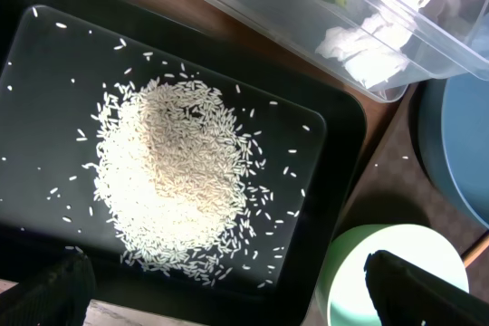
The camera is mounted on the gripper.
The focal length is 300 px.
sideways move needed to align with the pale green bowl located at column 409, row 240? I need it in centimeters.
The arm's lateral step to align the jaws with the pale green bowl located at column 409, row 240 is 14.9cm right.
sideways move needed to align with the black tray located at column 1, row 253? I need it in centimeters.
The arm's lateral step to align the jaws with the black tray located at column 1, row 253 is 15.6cm left.
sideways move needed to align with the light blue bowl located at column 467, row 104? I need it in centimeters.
The arm's lateral step to align the jaws with the light blue bowl located at column 467, row 104 is 22.7cm right.
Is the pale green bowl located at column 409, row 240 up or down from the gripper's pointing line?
In the tool frame, the vertical direction toward the pale green bowl located at column 409, row 240 is down.
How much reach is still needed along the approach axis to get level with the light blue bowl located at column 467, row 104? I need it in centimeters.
The along-axis distance from the fingertips to the light blue bowl located at column 467, row 104 works out to 20.1cm.
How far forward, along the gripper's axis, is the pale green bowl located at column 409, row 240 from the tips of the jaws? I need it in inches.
The pale green bowl located at column 409, row 240 lies ahead of the gripper tips, along the gripper axis, by 4.6in.
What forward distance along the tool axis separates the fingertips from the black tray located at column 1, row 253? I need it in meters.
The black tray located at column 1, row 253 lies ahead of the gripper tips, along the gripper axis, by 0.082m.
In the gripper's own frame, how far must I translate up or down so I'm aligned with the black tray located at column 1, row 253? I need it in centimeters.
The gripper's vertical error to the black tray located at column 1, row 253, expressed in its own frame, is 7.2cm down.
